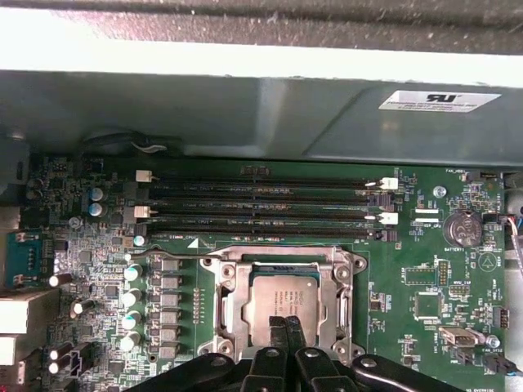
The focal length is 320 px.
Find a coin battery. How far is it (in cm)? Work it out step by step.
Pixel: (465, 228)
Edges: (443, 228), (481, 228)
Apparent size = 481 − 443 = 38 px
True size ≈ 2.3 cm
Distance = focal length × true size ÷ apparent size = 320 × 2.3 ÷ 38 = 19.4 cm
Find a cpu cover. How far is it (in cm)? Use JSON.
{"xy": [331, 282], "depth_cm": 19.4}
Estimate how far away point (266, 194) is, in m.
0.201
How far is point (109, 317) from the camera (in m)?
0.197
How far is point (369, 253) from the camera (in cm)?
20.4
